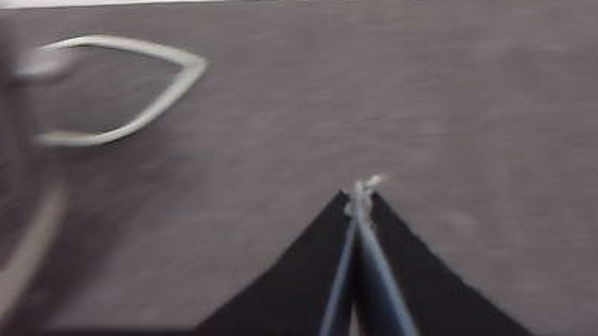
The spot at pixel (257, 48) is 0 mm above the work surface.
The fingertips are 190 mm off the work surface.
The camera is 273 mm above the work surface.
